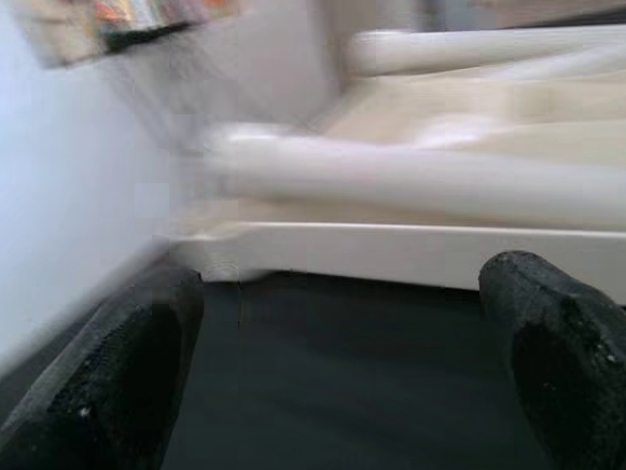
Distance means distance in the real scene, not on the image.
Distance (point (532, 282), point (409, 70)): 14 in
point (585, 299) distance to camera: 3 in
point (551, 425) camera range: 3 in
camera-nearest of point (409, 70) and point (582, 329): point (582, 329)
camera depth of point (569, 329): 3 in
